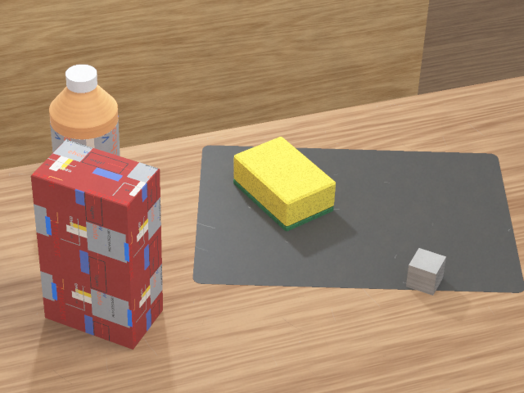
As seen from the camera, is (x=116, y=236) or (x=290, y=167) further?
(x=290, y=167)

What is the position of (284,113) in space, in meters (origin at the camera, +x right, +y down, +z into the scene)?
(0.031, -0.116, 1.878)

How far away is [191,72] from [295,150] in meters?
0.432

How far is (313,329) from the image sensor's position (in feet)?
4.061

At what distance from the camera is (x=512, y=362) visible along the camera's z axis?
3.979 feet

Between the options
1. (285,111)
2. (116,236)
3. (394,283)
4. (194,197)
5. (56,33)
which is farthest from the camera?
(285,111)

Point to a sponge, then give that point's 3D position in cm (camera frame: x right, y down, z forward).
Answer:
(284, 183), at (2.2, -1.3, 134.2)

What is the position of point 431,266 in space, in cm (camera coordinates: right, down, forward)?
(15.9, 6.6, 126.8)

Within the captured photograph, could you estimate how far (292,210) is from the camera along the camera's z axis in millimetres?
1329

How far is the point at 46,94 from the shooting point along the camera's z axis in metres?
1.727

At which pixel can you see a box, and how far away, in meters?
(99,242), 1.145 meters

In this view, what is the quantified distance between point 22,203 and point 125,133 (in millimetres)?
455

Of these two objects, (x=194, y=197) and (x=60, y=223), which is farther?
(x=194, y=197)

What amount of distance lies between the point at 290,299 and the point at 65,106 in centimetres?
29.0

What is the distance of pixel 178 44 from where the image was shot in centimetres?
174.8

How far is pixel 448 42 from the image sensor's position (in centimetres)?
308.6

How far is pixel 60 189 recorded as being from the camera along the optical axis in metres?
1.128

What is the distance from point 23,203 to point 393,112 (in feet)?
1.400

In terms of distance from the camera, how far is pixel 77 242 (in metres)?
1.158
